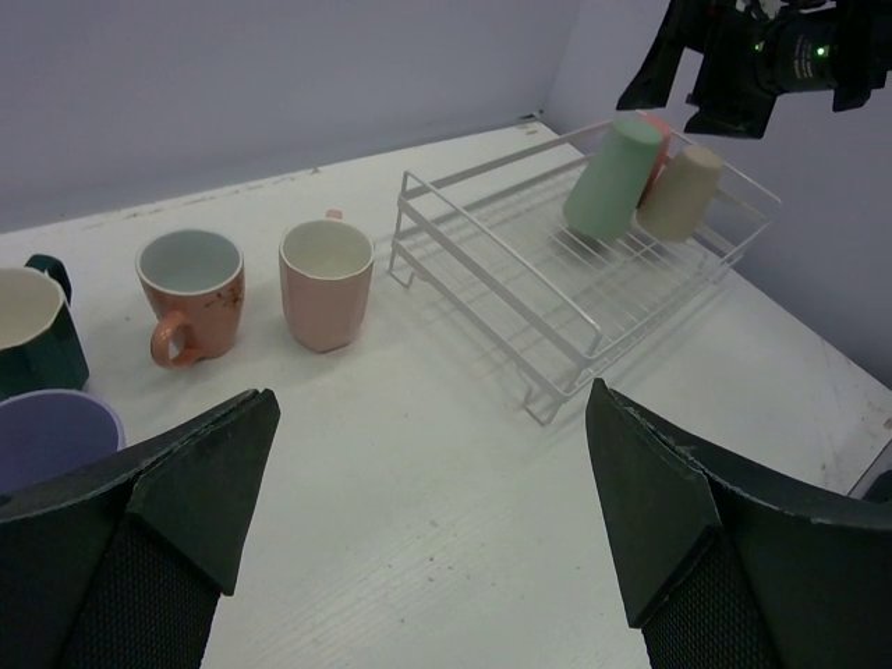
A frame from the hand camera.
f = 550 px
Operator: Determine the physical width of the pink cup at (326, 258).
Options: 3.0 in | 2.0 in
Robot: 3.0 in
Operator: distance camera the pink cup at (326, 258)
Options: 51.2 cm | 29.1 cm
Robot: 51.2 cm
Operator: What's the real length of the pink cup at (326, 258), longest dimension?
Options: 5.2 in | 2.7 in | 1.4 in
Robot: 5.2 in
